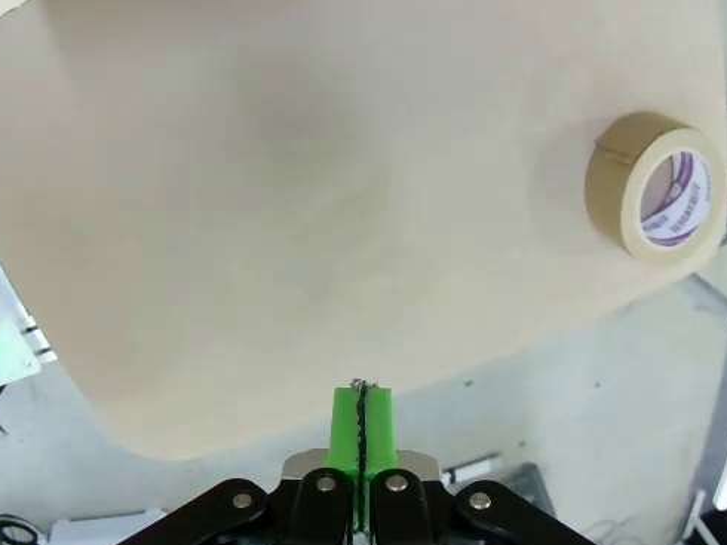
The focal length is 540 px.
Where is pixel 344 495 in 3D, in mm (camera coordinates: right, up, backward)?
(-3, -43, -98)

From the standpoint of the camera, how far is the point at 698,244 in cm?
38.0

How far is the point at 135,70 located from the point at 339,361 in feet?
0.857

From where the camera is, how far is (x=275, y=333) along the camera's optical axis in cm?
39.5

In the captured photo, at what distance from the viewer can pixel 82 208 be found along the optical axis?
0.323 metres

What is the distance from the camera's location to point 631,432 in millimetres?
2011

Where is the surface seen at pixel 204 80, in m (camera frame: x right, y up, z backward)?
(-0.097, 0.118, -0.305)

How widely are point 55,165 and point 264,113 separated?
0.144m

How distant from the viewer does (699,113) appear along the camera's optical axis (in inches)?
15.02

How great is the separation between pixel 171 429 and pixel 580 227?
0.377 m

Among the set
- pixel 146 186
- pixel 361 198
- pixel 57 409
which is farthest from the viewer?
pixel 57 409

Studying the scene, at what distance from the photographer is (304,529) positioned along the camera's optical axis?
0.287 feet

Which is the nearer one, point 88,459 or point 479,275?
point 479,275

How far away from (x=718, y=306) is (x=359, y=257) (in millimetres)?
688

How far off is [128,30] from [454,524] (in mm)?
313

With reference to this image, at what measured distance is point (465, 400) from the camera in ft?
5.568

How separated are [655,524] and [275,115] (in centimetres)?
320.5

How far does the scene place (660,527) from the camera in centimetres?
256.6

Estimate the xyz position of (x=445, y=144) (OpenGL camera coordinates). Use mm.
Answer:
(56, 87, -355)

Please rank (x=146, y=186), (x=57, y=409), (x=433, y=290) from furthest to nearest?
(x=57, y=409), (x=433, y=290), (x=146, y=186)

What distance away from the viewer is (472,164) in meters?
0.365

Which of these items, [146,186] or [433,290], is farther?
[433,290]

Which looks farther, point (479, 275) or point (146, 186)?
point (479, 275)
